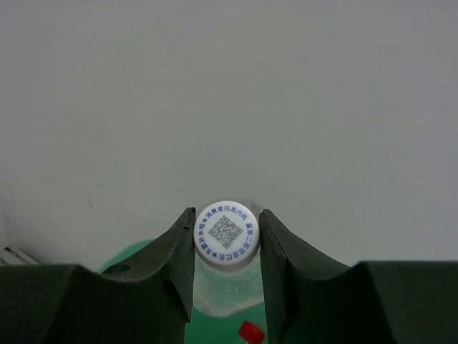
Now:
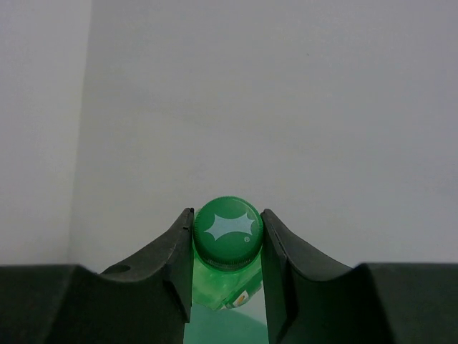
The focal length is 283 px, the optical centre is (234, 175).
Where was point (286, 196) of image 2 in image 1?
[253, 76]
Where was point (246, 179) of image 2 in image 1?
[194, 65]
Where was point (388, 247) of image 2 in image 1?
[407, 119]
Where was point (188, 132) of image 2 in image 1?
[106, 14]
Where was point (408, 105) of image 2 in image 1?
out of view
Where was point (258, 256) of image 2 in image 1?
moved
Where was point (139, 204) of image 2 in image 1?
[67, 135]
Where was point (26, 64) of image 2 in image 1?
out of view
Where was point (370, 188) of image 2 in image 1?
[377, 32]
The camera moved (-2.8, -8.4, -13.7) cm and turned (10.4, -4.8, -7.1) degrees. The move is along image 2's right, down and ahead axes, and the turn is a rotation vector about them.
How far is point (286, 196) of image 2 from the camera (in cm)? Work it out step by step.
Same point in image 1: (253, 76)
Lens distortion: small
Corrected for the turn = (253, 76) rotated by (-10.4, 4.8, 7.1) degrees = (284, 134)
Parallax in y = 134 - 196 = -62 px
Pixels from centre = 134 - 175 = -41 px
Depth = (focal length · move down - pixels from centre · move ahead) / parallax = (283 · (-8.4) - (-41) · (-13.7)) / (-62) = (-2377.2 - 561.7) / (-62) = -2938.9 / (-62) = 47.4 cm
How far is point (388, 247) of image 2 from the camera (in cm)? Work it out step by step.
Same point in image 1: (407, 119)
Lens distortion: small
Corrected for the turn = (407, 119) rotated by (-10.4, 4.8, 7.1) degrees = (442, 193)
Parallax in x = 442 - 388 = 54 px
Pixels from centre = 442 - 234 = 208 px
Depth = (focal length · move right - pixels from centre · move ahead) / parallax = (283 · (-2.8) - 208 · (-13.7)) / 54 = (-792.4 - (-2849.6)) / 54 = 2057.2 / 54 = 38.1 cm
